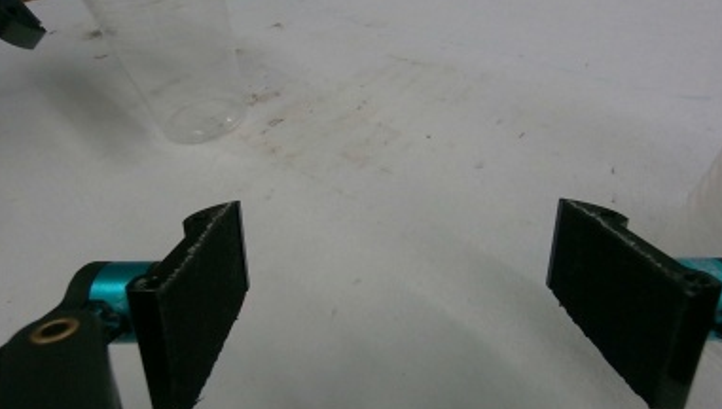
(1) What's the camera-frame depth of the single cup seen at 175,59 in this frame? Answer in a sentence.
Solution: Seen from the camera, the single cup seen at 175,59 lies at a depth of 18.4 centimeters.
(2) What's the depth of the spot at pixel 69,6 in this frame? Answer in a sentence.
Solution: Seen from the camera, the spot at pixel 69,6 lies at a depth of 40.6 centimeters.
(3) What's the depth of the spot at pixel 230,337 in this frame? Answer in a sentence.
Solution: Seen from the camera, the spot at pixel 230,337 lies at a depth of 13.2 centimeters.
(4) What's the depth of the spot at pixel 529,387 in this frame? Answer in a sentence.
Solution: Seen from the camera, the spot at pixel 529,387 lies at a depth of 11.7 centimeters.
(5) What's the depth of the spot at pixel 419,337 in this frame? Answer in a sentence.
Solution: Seen from the camera, the spot at pixel 419,337 lies at a depth of 12.9 centimeters.
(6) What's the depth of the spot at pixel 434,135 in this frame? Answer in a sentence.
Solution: Seen from the camera, the spot at pixel 434,135 lies at a depth of 20.5 centimeters.
